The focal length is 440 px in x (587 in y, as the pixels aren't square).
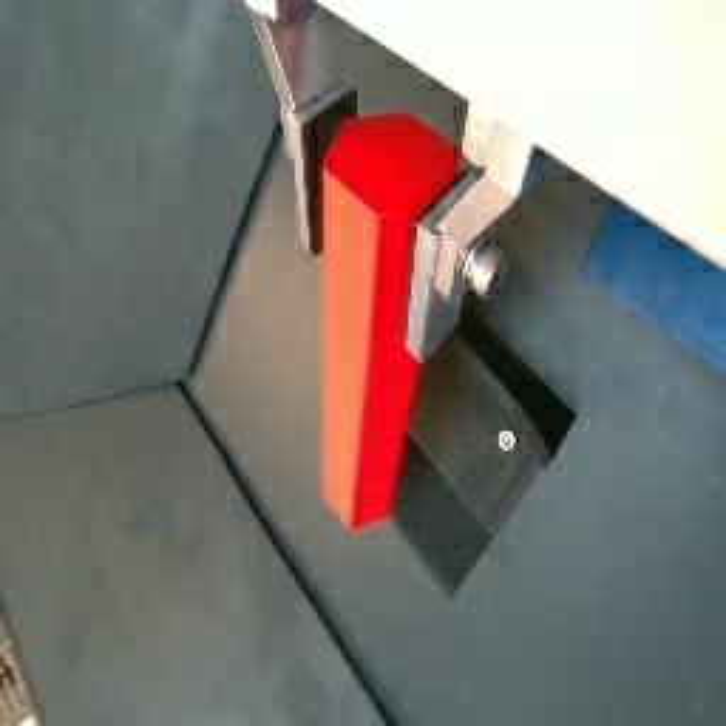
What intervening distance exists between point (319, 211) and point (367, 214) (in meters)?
0.030

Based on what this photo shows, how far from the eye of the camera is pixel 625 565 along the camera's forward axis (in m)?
0.247

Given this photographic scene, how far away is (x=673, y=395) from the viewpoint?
228 millimetres

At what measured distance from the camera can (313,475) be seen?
0.366m

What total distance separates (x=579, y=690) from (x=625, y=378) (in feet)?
0.477

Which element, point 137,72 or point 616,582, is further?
point 137,72

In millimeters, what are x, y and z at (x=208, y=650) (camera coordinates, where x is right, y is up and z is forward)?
(-119, -176, 358)

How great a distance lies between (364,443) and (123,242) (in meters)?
0.301

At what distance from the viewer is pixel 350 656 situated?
14.22 inches

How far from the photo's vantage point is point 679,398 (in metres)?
0.227

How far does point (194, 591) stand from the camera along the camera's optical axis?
0.375 meters

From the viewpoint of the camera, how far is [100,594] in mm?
377

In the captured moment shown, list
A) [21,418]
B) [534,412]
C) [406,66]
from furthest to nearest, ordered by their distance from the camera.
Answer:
1. [21,418]
2. [406,66]
3. [534,412]

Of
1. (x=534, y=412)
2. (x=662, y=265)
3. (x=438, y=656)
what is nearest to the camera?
(x=662, y=265)

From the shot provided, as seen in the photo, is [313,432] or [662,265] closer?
[662,265]

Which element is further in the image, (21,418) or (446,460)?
(21,418)

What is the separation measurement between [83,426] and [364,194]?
0.426 meters

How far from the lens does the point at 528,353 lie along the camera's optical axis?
0.874ft

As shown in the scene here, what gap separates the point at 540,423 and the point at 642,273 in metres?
0.066

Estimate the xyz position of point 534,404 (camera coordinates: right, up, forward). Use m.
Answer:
(0.093, -0.016, 0.227)

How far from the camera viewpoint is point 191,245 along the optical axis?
0.383 metres

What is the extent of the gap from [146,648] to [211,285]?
23.6 cm

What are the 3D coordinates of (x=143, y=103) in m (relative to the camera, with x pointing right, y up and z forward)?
(-0.162, 0.149, 0.335)
